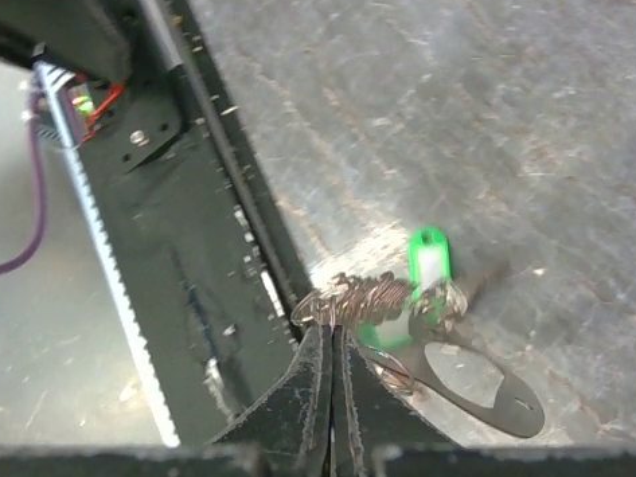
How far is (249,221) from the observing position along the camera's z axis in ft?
1.289

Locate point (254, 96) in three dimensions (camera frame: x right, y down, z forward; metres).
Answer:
(-0.042, -0.095, 0.395)

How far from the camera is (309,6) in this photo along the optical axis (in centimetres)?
38.0

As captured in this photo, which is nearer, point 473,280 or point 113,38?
point 113,38

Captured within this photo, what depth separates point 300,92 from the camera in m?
0.378

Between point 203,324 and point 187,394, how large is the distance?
0.163 feet

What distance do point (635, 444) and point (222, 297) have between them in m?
0.257

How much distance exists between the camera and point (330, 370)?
0.110 meters

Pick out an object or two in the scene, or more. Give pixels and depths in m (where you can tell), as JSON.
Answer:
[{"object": "keyring", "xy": [354, 302]}, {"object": "green tag", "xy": [425, 258], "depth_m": 0.323}]

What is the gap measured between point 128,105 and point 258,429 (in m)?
0.399

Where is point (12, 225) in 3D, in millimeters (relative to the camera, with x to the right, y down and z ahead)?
(-259, -11, 502)

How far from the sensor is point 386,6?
0.354 m

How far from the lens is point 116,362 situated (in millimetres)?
432

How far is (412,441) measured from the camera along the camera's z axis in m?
0.076

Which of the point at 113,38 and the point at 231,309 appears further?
the point at 231,309

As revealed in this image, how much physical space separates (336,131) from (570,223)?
0.489 ft

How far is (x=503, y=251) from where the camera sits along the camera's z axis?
0.308m

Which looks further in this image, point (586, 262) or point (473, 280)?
point (473, 280)
